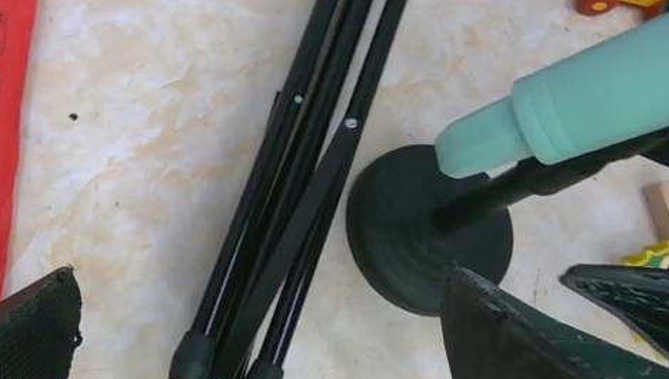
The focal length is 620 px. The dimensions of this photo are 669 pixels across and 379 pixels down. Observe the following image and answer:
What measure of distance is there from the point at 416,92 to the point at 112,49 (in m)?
0.204

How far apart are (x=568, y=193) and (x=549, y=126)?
26.1 cm

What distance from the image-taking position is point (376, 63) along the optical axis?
1.193 feet

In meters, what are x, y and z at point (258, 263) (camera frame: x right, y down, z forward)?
(-0.039, 0.037, 0.305)

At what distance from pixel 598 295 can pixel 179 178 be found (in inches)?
8.86

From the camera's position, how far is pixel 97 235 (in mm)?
331

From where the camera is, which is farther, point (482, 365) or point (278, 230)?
point (278, 230)

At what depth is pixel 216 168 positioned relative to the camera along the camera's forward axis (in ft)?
1.206

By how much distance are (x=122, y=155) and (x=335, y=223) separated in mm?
134

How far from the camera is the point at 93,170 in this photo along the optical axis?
0.341m

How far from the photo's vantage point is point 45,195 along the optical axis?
1.074 ft

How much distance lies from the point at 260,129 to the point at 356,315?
0.128 m

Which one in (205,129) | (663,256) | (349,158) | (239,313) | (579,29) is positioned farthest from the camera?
(579,29)

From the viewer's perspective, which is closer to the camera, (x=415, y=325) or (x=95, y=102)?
(x=95, y=102)

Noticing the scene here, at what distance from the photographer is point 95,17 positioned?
0.370 metres

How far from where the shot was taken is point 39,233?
32.0cm

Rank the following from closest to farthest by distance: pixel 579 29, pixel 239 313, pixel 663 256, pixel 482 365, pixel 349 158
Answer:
pixel 482 365
pixel 239 313
pixel 349 158
pixel 663 256
pixel 579 29

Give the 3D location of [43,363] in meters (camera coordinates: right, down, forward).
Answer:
(-0.058, 0.035, 0.116)

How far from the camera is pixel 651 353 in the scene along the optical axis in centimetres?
43.2

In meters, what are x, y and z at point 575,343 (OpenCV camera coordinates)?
(0.038, 0.024, 0.102)

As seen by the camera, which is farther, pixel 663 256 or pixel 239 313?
pixel 663 256

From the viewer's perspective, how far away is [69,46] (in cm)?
35.8

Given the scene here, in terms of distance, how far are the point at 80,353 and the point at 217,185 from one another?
122 millimetres
